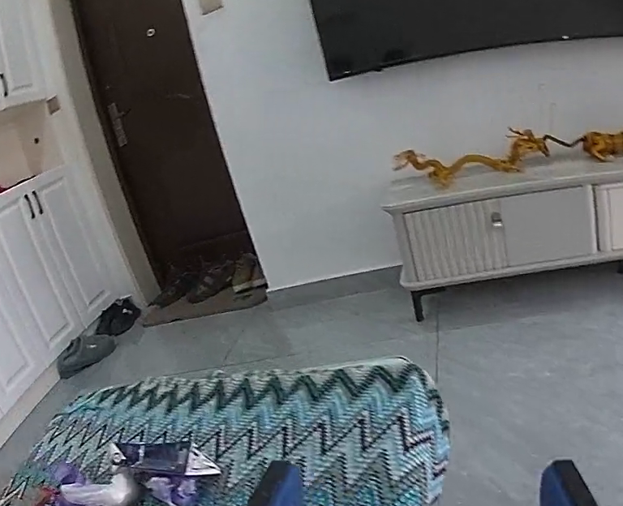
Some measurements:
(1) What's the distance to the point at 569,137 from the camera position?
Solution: Approximately 1.508 m.
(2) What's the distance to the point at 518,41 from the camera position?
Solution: Approximately 1.417 m.
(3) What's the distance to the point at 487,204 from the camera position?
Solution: Approximately 1.406 m.
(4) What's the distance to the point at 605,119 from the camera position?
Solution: Approximately 1.456 m.
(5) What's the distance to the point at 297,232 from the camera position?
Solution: Approximately 1.929 m.
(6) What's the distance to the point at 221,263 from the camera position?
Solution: Approximately 2.515 m.
